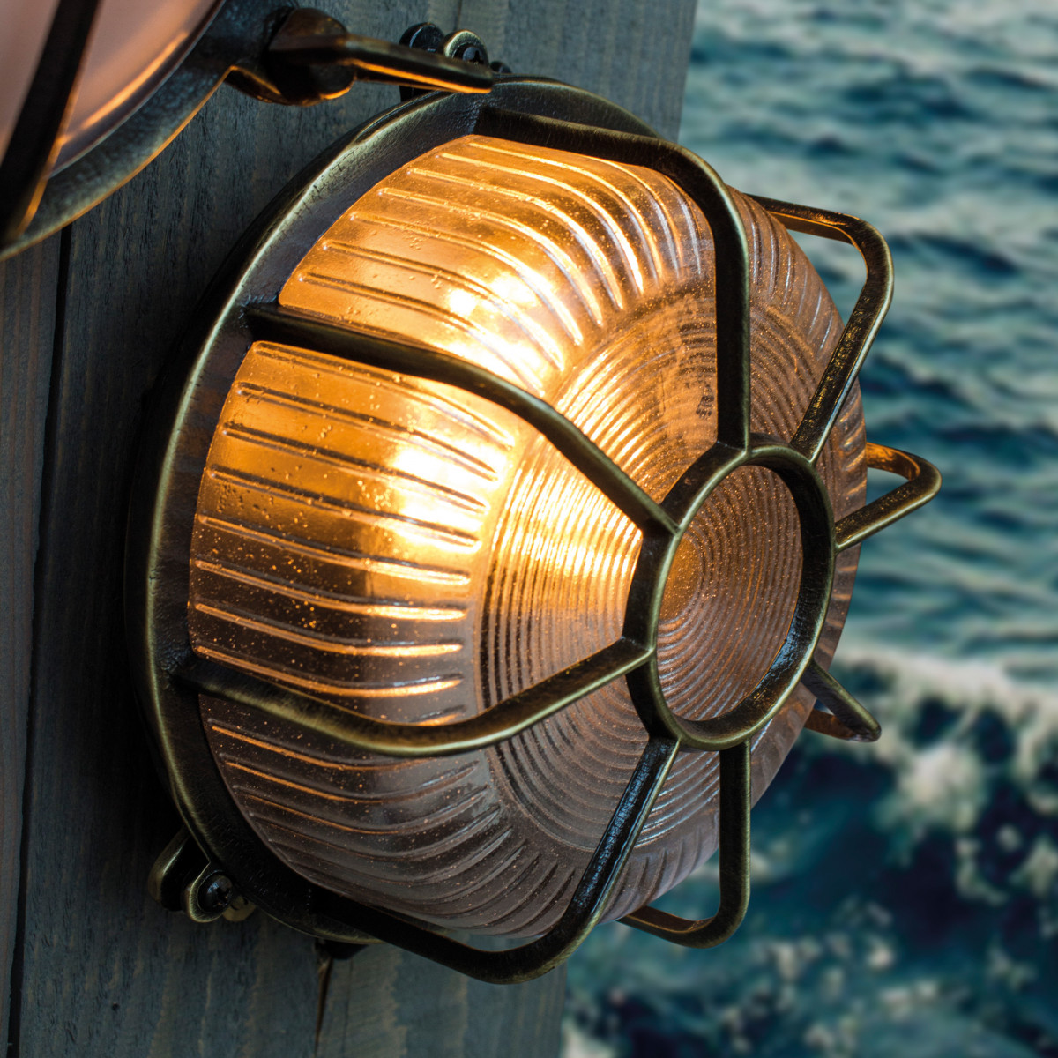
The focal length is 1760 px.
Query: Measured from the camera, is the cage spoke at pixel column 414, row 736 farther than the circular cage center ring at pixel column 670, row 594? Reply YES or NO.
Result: NO
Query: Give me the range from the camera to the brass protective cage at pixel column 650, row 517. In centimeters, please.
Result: 41.4 cm
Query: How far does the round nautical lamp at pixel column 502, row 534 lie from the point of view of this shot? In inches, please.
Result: 16.6 in
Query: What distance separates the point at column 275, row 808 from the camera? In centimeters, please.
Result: 45.9 cm
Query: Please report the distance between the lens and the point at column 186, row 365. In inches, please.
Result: 17.4 in
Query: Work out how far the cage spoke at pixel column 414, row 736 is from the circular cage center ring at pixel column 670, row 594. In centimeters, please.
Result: 9.3 cm
